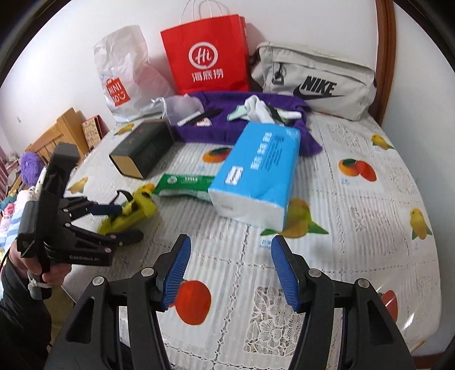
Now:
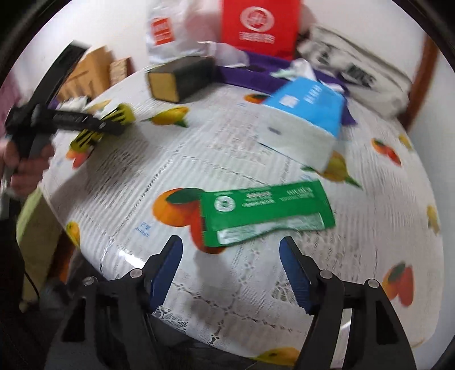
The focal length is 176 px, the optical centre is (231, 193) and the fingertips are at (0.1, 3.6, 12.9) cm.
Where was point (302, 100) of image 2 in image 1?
[248, 168]
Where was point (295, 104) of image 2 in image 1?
[239, 179]
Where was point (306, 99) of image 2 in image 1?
[252, 164]
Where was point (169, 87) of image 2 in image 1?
[132, 167]
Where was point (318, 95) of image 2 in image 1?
[266, 149]
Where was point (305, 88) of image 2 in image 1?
[253, 147]
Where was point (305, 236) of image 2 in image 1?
[269, 300]
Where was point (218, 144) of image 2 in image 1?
[184, 227]
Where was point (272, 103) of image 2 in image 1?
[218, 184]
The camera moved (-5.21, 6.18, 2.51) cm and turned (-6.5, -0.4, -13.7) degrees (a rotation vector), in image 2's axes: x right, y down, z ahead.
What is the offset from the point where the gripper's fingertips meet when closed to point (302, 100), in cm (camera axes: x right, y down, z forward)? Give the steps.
Same point in image 1: (248, 168)
Lens distortion: too large to triangulate
Depth ≈ 17.0 cm
Right of the camera ≈ 8.3 cm
Down from the camera ≈ -10.8 cm
From the fingertips = (right, down, depth) − fingertips = (8.3, -10.8, 17.0) − (0.1, 3.6, 12.9) = (8.2, -14.4, 4.1) cm
Is that point where the fingertips would close? no
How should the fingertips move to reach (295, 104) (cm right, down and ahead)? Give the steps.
Same point in image 1: (239, 179)
Lens distortion: too large to triangulate
Depth ≈ 16.4 cm
Right of the camera ≈ 7.0 cm
Down from the camera ≈ -9.6 cm
From the fingertips = (right, down, depth) − fingertips = (7.0, -9.6, 16.4) − (0.1, 3.6, 12.9) = (6.9, -13.2, 3.5) cm
Is that point where the fingertips would close? no
